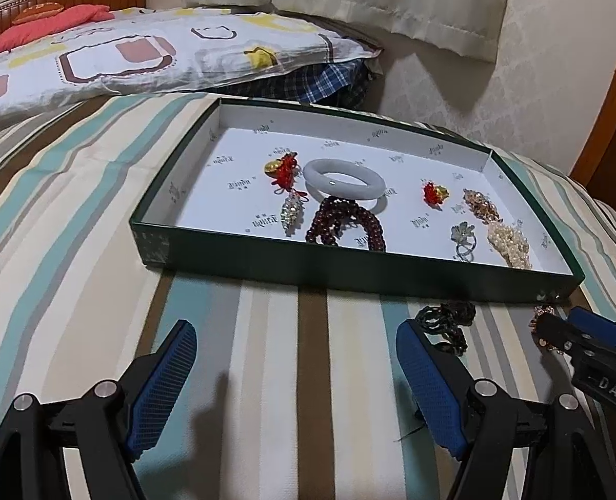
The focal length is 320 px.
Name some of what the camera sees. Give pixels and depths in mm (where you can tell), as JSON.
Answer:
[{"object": "patterned quilt", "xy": [92, 62], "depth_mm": 445}, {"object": "shallow green box", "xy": [349, 272], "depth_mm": 174}, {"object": "white bangle", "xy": [343, 175]}, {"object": "black bead necklace", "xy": [446, 323]}]

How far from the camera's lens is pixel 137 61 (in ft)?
1.625

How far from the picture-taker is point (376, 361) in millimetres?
158

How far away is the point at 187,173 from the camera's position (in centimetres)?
23.9

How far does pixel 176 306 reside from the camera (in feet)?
0.529

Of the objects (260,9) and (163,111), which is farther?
(260,9)

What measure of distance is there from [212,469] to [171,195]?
178 millimetres

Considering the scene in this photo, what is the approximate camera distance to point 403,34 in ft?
2.565

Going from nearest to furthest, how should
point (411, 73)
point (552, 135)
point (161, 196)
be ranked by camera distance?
point (161, 196), point (552, 135), point (411, 73)

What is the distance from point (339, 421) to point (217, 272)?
10.5cm

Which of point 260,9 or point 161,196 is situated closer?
point 161,196

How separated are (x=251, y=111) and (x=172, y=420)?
0.296 m

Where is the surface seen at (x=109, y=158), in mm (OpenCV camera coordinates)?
(-189, -87, 250)

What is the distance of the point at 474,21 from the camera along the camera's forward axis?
0.578 metres

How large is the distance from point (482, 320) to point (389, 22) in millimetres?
959

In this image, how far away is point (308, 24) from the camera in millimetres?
874

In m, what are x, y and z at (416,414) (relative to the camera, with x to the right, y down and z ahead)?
(0.055, 0.083, 0.138)

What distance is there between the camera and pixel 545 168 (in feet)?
1.585
